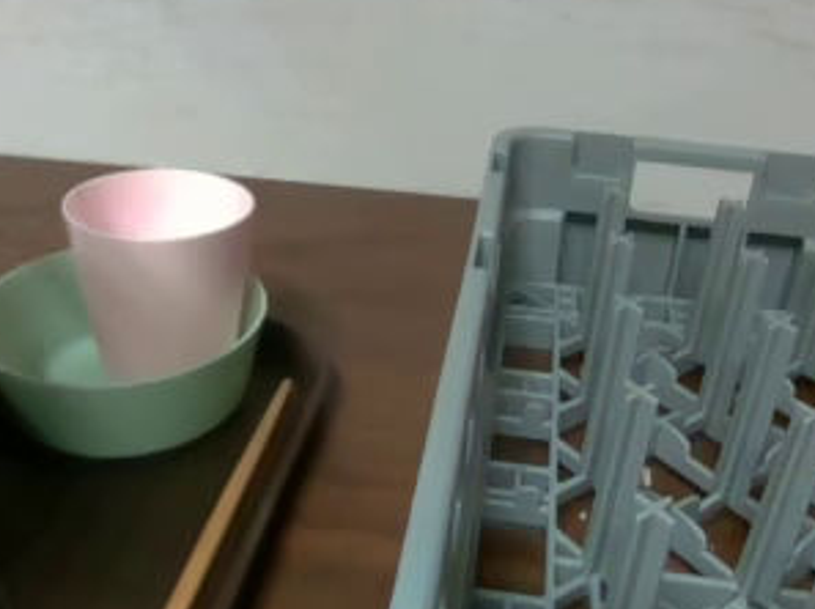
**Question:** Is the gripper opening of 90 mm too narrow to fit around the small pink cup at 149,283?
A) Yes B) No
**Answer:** B)

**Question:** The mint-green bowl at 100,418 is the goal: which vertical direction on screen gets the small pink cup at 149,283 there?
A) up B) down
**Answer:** B)

